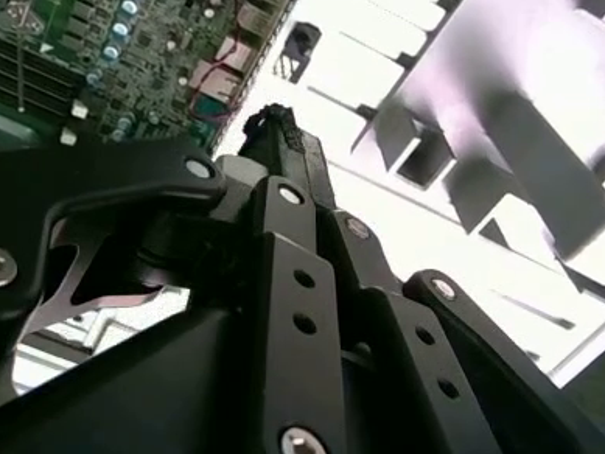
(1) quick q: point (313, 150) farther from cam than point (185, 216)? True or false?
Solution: True.
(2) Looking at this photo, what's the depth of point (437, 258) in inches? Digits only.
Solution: 18.2
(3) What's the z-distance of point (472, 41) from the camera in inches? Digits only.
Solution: 14.3
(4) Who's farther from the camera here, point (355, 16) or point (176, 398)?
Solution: point (355, 16)
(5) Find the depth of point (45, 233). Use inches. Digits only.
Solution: 3.2
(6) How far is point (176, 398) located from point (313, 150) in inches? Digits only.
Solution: 3.7
